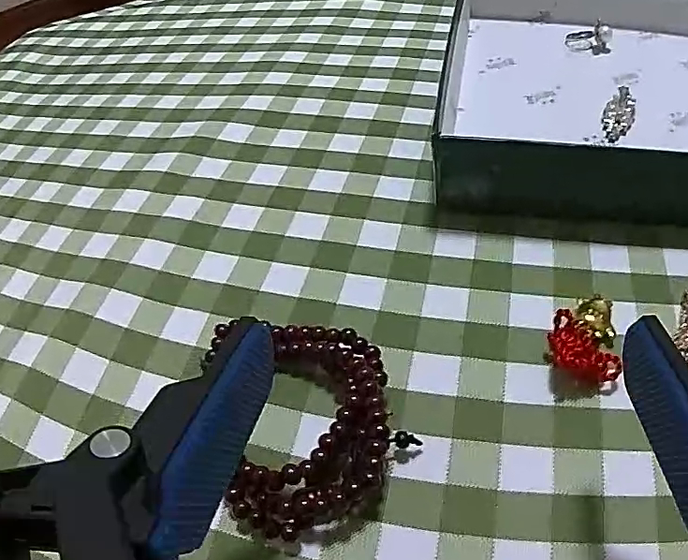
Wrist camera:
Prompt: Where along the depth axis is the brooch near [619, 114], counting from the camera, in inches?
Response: About 9.7 inches

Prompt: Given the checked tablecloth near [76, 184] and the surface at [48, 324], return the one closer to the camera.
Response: The surface at [48, 324]

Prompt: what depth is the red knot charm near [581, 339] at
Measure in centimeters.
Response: About 16.2 centimeters

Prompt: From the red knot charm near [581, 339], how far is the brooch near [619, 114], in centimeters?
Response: About 14.4 centimeters

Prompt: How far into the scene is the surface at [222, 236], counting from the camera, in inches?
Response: About 8.9 inches

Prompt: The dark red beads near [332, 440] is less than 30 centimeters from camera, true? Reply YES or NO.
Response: YES

